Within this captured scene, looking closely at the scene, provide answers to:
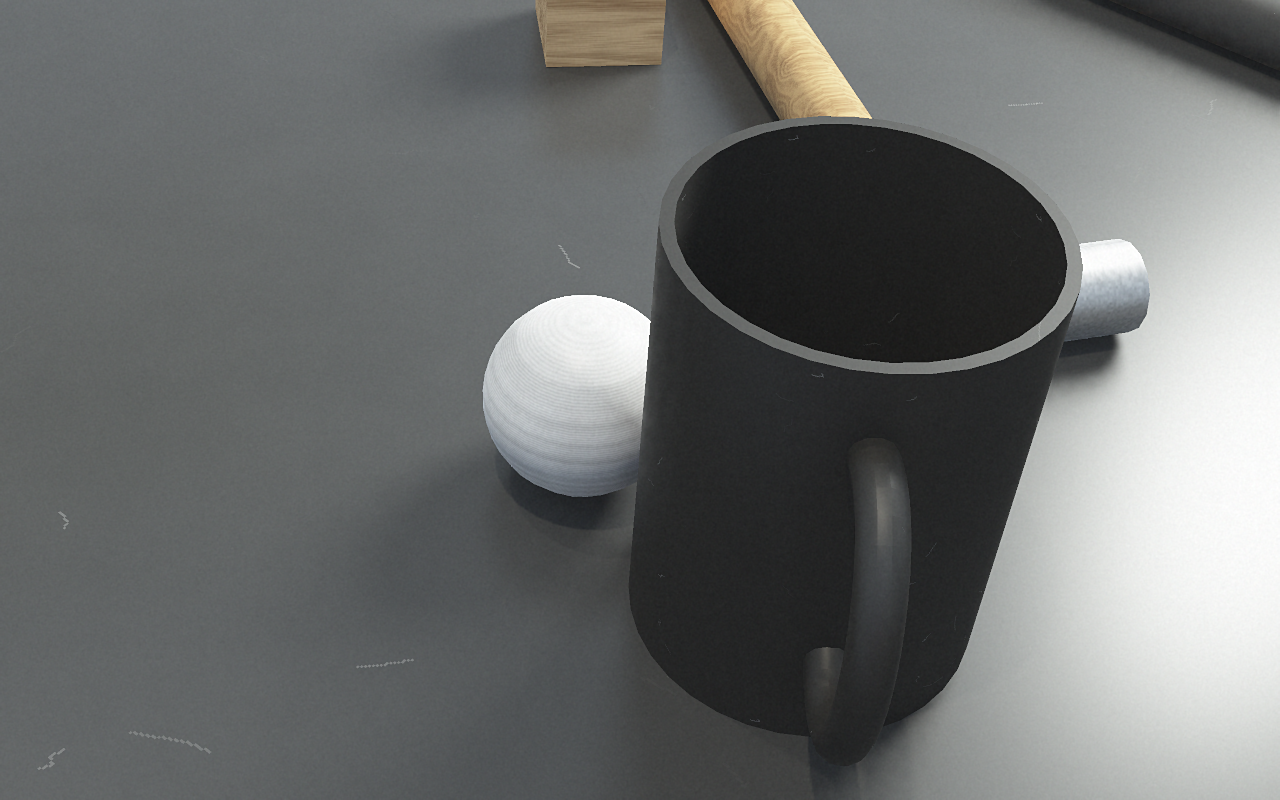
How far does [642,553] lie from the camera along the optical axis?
0.354 m

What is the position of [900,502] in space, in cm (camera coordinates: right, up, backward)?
(4.5, -1.8, -27.7)

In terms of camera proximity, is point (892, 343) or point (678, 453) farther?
point (892, 343)

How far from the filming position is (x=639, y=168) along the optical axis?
50.8 cm

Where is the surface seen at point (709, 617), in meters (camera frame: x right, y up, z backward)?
(0.015, -0.046, -0.337)

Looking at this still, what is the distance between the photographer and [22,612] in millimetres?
364

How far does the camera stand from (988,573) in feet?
1.139

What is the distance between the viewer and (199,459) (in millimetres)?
403

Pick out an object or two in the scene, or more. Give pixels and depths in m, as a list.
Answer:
- mug (826, 426): 0.289 m

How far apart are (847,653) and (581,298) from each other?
0.134m

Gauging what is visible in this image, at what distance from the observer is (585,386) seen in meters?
0.367

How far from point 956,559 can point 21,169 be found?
321 mm

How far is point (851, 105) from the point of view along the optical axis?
1.626 ft

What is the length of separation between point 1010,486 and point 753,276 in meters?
0.077

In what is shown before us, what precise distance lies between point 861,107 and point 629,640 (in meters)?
0.209

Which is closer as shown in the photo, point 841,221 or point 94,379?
point 841,221

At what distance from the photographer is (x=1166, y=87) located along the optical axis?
564mm

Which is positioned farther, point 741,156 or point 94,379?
point 94,379
